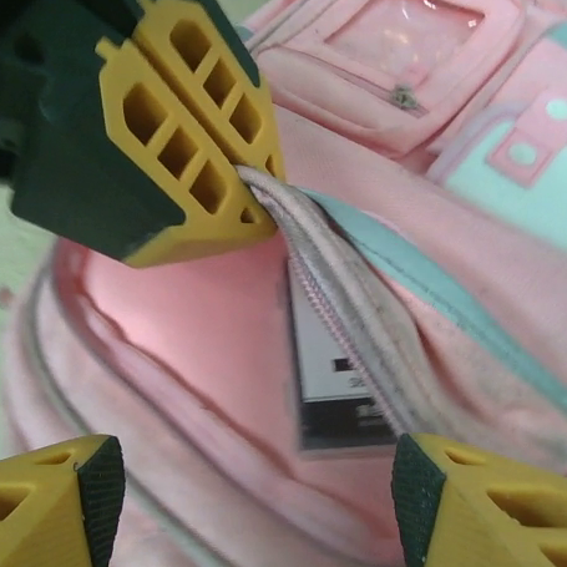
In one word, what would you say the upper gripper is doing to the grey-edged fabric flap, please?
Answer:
Holding
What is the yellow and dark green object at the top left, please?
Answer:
A robotic gripper
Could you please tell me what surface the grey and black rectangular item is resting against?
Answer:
Pink fabric
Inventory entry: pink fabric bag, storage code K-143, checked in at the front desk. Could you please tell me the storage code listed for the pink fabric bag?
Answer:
The storage code listed for the bag is K-143.
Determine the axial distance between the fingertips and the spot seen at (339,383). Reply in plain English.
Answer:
7.7 centimeters more.
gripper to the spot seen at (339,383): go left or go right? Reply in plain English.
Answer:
Right, I think.
